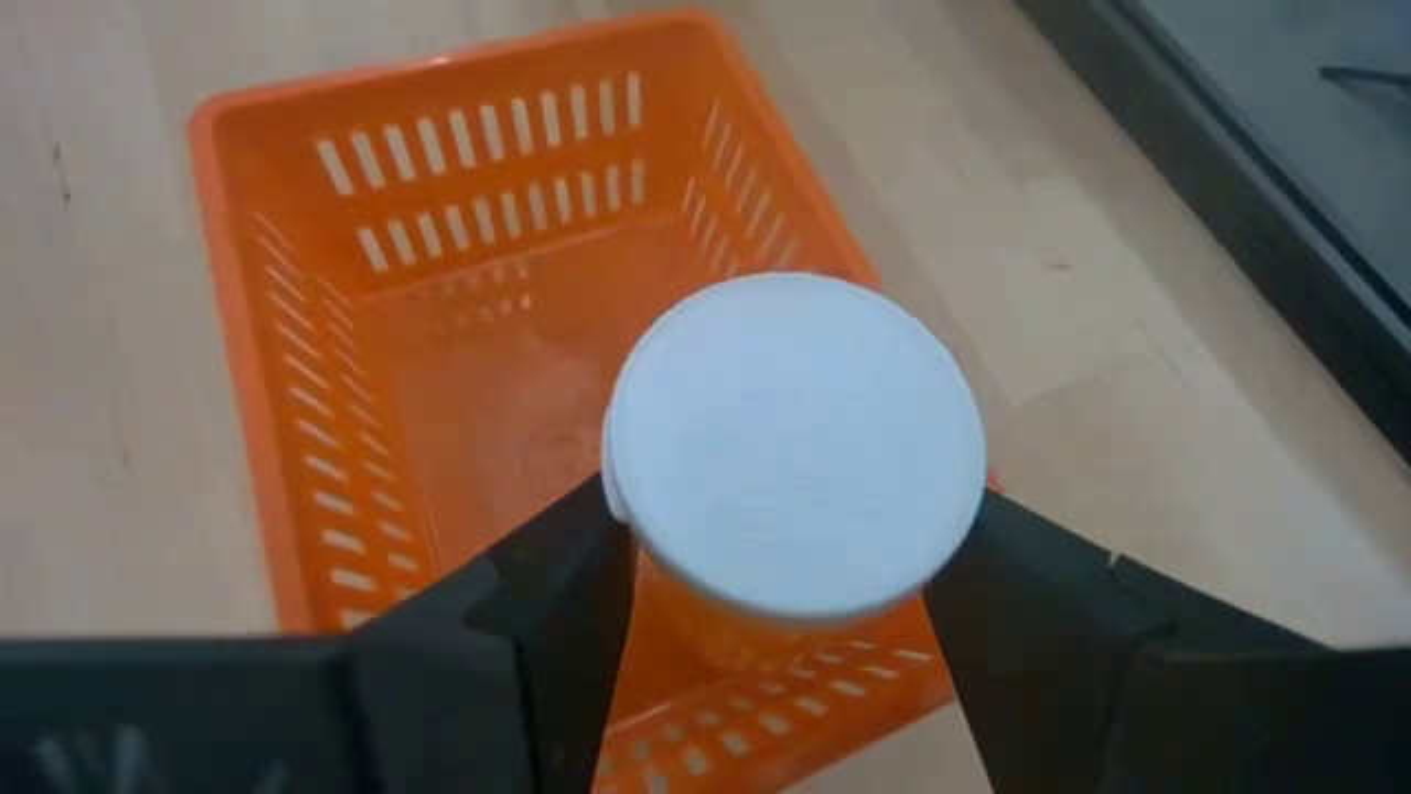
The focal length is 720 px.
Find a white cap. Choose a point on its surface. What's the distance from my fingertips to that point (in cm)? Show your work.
Where the fingertips would meet: at (774, 517), depth ≈ 10.9 cm
White cap: at (796, 437), depth ≈ 8.9 cm
Forward = object depth − fingertip depth = 8.9 − 10.9 = -2.0 cm
Right of the fingertips ≈ 0.1 cm
Down from the fingertips ≈ -1.3 cm
Straight-line distance = √(forward² + right² + down²) = √((-2.0)² + 0.1² + (-1.3)²) = 2.4 cm
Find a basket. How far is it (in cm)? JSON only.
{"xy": [472, 208], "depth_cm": 17.9}
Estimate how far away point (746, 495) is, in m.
0.09
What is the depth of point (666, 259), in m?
0.20
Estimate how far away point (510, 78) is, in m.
0.16
